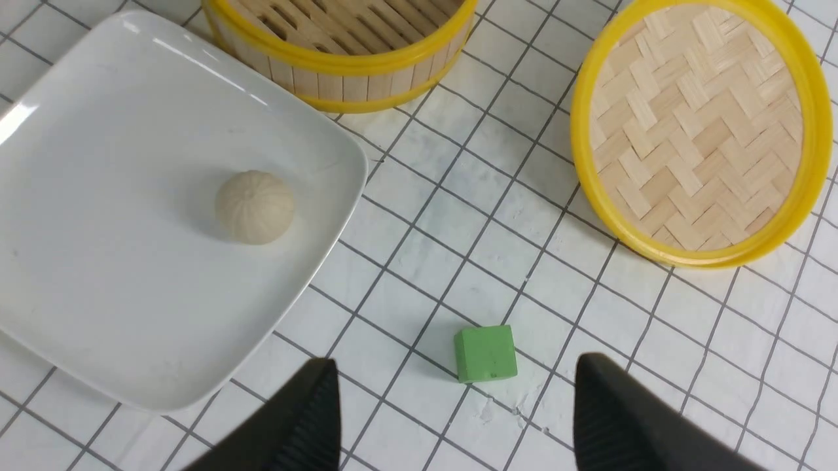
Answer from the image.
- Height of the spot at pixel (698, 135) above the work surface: 3 centimetres
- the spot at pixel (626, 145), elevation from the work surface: 2 centimetres
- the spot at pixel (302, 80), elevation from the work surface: 4 centimetres
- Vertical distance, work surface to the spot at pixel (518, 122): 0 centimetres
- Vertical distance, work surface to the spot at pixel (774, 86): 6 centimetres
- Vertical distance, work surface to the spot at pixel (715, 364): 0 centimetres
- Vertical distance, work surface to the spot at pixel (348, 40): 3 centimetres
